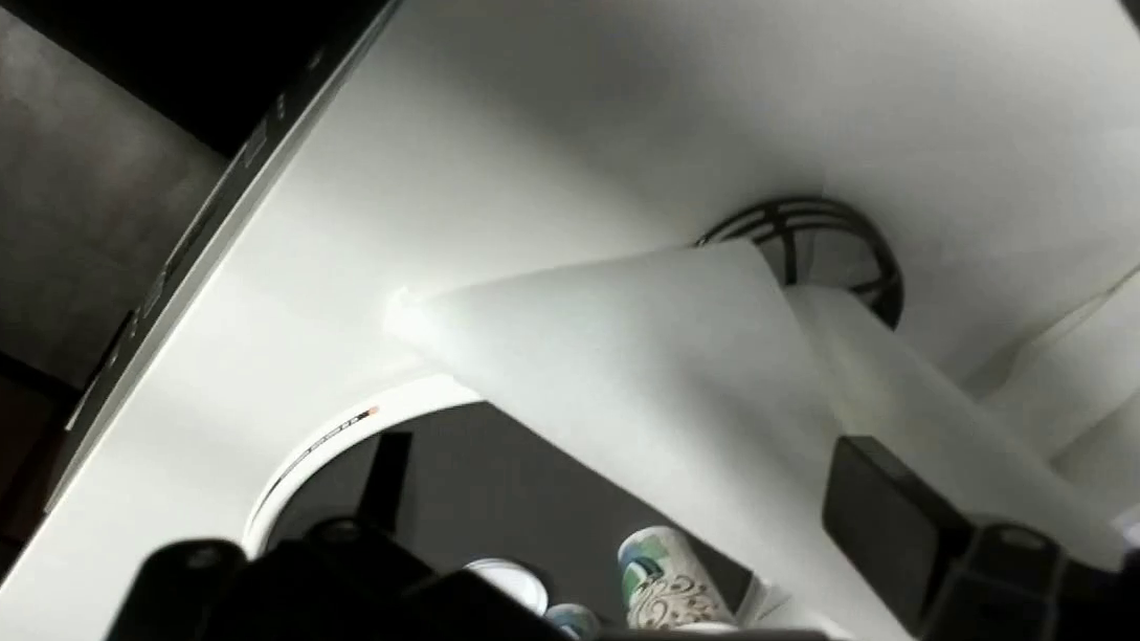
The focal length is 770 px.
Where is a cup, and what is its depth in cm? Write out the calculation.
Position in the image: (672, 598)
Edges: (622, 586), (708, 575)
Size in pixels = √((708 − 622)² + (586 − 575)²) = 87 px
True size ≈ 6.5 cm
Depth = focal length × true size ÷ size in pixels = 770 × 6.5 ÷ 87 = 57.5 cm
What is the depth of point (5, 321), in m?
1.519
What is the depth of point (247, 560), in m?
0.111
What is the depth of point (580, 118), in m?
0.461
